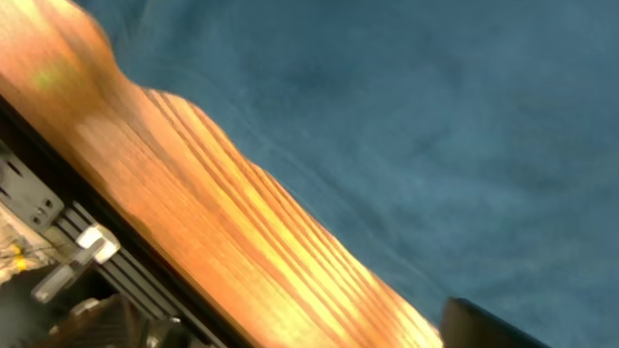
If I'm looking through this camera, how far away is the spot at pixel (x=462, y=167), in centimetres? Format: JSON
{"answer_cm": 18.4}
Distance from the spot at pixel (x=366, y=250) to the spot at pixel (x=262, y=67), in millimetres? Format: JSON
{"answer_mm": 128}
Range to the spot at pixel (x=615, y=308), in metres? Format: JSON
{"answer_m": 0.198}
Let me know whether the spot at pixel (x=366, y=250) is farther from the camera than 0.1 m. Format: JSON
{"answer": true}
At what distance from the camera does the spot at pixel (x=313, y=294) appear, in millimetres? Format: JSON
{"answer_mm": 268}
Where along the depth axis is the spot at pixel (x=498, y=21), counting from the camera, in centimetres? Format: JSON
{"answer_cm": 15.0}
